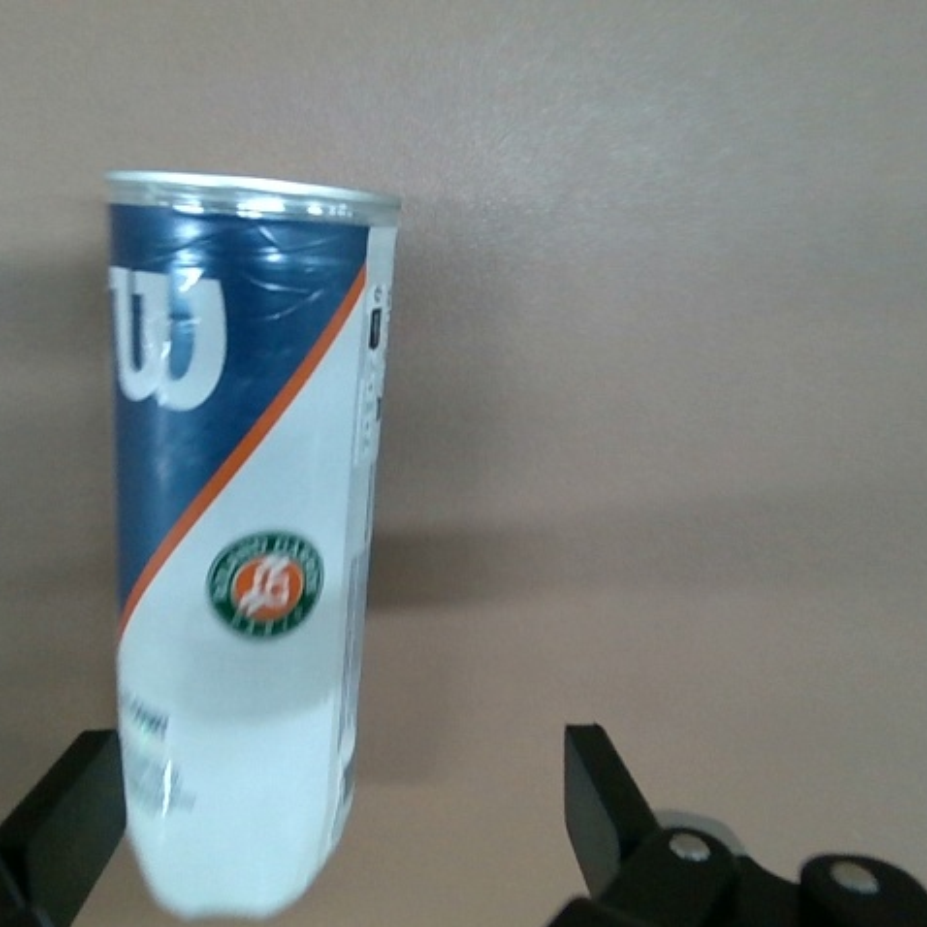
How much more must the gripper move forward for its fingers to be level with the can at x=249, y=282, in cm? 1.2 centimeters
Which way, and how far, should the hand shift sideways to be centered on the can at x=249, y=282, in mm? left: 21 millimeters
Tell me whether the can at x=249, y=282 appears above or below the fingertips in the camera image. above
